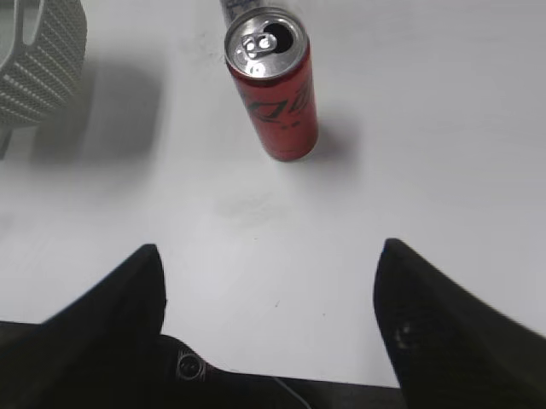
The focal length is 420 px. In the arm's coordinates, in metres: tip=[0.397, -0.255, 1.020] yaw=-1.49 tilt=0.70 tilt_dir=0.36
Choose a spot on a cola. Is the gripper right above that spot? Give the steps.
Cola: pixel (275, 83)
Going straight down, the gripper lands at: (329, 285)
Error right in the image ≈ -0.018 m
Error up in the image ≈ 0.116 m
Image right, in the arm's axes = (cos(yaw), sin(yaw)) = (cos(-1.49), sin(-1.49)) = (0.081, -0.997)
Image up, in the arm's axes = (-sin(yaw), cos(yaw)) = (0.997, 0.081)
Move = error right * image right + error up * image up = -0.018 * (0.081, -0.997) + 0.116 * (0.997, 0.081) = (0.114, 0.027) m
Target = tip + move = (0.397, -0.255) + (0.114, 0.027) = (0.511, -0.228) m
Length of the move = sqrt(0.114^2 + 0.027^2) = 0.117 m
Lined up (within 0.02 m)? 0.117 >= 0.02, so no
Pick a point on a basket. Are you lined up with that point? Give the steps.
Basket: pixel (39, 59)
Going straight down, the gripper lands at: (329, 285)
Error right in the image ≈ -0.182 m
Error up in the image ≈ 0.154 m
Image right, in the arm's axes = (cos(yaw), sin(yaw)) = (cos(-1.49), sin(-1.49)) = (0.081, -0.997)
Image up, in the arm's axes = (-sin(yaw), cos(yaw)) = (0.997, 0.081)
Move = error right * image right + error up * image up = -0.182 * (0.081, -0.997) + 0.154 * (0.997, 0.081) = (0.139, 0.194) m
Target = tip + move = (0.397, -0.255) + (0.139, 0.194) = (0.536, -0.061) m
Length of the move = sqrt(0.139^2 + 0.194^2) = 0.239 m
Lined up (within 0.02 m)? 0.239 >= 0.02, so no
